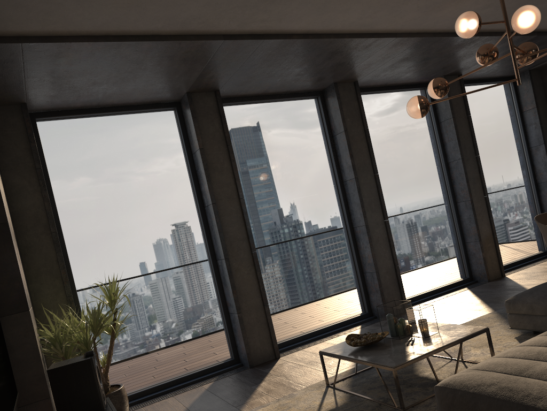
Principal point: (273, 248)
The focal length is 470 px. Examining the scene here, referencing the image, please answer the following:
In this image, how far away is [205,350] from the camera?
16.9 ft

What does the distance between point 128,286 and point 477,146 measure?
5.24 metres

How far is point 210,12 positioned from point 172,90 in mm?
1432

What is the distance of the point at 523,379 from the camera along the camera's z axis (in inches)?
90.6

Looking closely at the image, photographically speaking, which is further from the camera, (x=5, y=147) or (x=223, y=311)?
(x=223, y=311)

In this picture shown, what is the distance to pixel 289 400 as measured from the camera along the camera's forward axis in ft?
12.3

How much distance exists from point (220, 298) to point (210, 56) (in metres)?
2.49

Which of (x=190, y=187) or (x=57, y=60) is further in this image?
(x=190, y=187)

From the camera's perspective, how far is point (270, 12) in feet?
12.3

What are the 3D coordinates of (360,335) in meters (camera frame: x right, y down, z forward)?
(0.72, 0.72, 3.90)

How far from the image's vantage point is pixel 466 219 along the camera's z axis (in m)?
6.86

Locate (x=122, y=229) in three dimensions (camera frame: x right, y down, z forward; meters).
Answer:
(-1.56, -0.20, 4.88)

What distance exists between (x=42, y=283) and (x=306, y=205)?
3.09 metres

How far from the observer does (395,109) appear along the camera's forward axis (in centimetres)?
663

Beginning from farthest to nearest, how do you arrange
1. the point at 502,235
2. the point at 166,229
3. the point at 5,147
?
1. the point at 502,235
2. the point at 166,229
3. the point at 5,147

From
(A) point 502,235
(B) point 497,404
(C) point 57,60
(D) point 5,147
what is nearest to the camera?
(B) point 497,404

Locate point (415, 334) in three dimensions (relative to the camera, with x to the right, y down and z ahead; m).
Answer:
(1.10, 0.66, 3.64)

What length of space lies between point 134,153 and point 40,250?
140 cm

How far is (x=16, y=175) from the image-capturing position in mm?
4247

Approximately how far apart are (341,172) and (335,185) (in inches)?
7.2

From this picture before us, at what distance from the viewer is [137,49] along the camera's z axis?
3749 mm

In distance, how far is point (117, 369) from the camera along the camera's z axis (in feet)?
15.6

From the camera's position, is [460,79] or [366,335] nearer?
[366,335]
